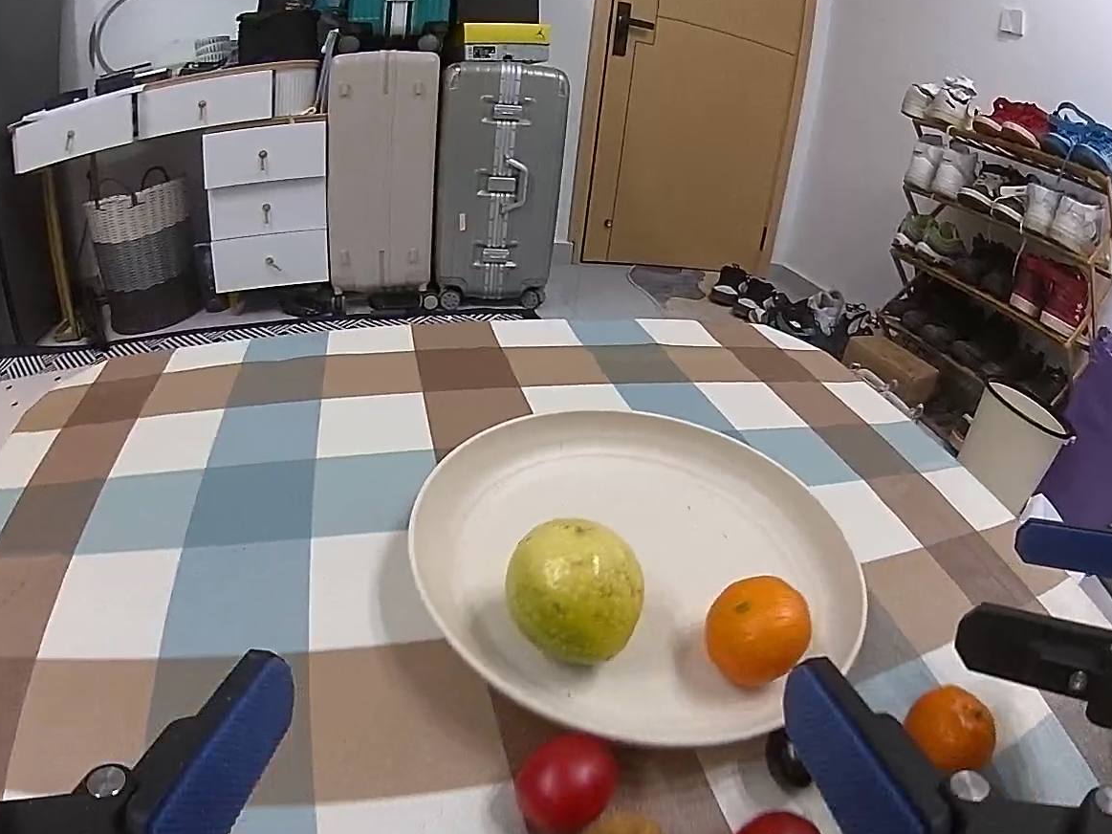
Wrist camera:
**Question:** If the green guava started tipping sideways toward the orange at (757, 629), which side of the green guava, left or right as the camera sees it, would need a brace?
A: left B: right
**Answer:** B

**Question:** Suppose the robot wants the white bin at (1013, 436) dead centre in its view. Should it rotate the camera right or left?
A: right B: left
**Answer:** A

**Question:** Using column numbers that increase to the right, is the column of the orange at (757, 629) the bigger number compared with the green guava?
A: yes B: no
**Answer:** A

